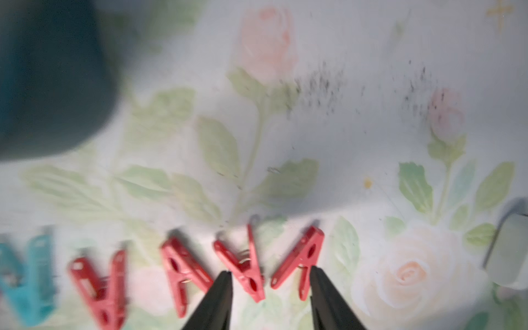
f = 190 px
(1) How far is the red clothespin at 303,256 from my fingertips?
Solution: about 0.063 metres
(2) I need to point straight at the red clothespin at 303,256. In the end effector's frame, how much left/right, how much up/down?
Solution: right by 0.029 metres; down by 0.036 metres
